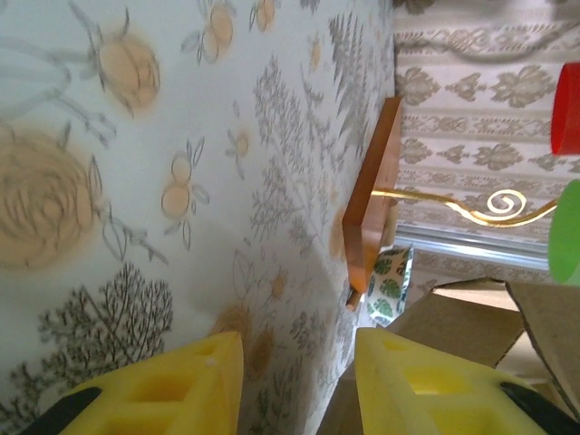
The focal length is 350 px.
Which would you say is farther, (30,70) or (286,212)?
(286,212)

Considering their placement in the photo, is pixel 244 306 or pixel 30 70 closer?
pixel 30 70

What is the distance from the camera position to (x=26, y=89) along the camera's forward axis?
67 mm

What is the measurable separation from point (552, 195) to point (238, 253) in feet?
2.13

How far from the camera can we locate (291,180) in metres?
0.20

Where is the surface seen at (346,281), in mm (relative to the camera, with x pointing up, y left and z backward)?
(-67, -57, -374)

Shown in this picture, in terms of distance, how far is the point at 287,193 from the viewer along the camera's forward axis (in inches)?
7.56

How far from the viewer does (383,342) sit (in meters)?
0.08

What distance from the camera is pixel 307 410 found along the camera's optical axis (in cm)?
30.2

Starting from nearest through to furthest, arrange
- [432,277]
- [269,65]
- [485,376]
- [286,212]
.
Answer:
[485,376], [269,65], [286,212], [432,277]

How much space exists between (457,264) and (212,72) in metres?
0.80

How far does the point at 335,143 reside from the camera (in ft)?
0.86

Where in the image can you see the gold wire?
(501,202)

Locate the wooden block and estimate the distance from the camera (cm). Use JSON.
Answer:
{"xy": [364, 217], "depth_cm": 31.9}

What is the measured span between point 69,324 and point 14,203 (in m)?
0.03

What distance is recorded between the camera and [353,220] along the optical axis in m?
0.32

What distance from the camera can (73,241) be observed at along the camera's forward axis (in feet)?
0.26

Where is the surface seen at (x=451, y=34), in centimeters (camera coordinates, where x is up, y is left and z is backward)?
(21.8, -18.9, -41.6)

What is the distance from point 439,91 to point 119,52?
49.5cm
